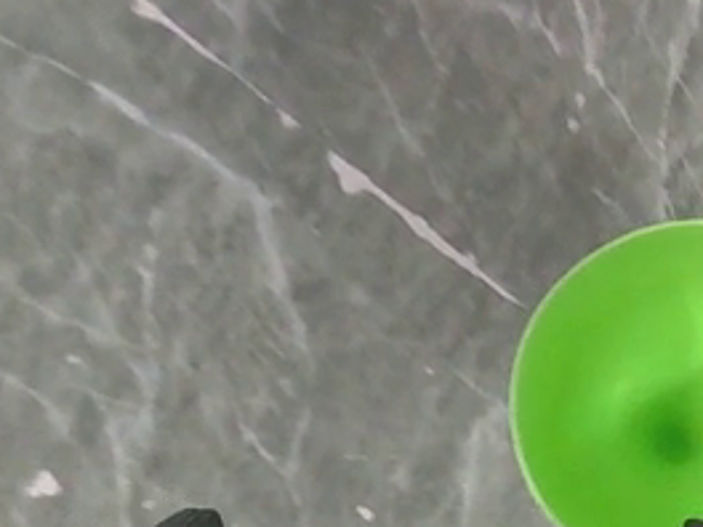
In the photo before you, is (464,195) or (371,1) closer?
(464,195)

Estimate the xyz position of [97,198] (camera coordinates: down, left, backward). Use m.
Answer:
(-0.026, 0.106, -0.458)

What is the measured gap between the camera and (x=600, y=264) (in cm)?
24.2

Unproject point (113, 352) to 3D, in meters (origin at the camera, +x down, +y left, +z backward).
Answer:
(0.038, 0.097, -0.439)

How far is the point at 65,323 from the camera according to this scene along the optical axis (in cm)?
44.8

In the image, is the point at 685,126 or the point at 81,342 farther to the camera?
the point at 81,342

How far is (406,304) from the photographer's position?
41.5 centimetres

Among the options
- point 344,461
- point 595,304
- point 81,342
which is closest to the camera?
point 595,304

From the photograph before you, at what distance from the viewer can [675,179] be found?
15.81 inches

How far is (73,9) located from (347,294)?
18.0 centimetres

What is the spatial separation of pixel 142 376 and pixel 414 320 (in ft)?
0.375

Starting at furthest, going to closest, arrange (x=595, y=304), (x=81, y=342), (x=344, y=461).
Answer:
1. (x=81, y=342)
2. (x=344, y=461)
3. (x=595, y=304)

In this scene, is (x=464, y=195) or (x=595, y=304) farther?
(x=464, y=195)

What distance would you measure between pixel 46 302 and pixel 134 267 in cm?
4.1

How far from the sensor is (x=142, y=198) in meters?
0.453

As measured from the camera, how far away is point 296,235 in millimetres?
433

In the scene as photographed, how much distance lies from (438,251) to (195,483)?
0.438ft

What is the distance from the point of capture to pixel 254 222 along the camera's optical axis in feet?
1.439

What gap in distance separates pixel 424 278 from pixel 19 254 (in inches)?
6.87

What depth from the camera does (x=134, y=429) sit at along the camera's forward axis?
429 mm

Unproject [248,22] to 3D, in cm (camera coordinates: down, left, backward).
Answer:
(-9.9, 4.2, -46.2)

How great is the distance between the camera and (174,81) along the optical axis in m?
0.463

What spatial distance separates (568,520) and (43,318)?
28.9 cm
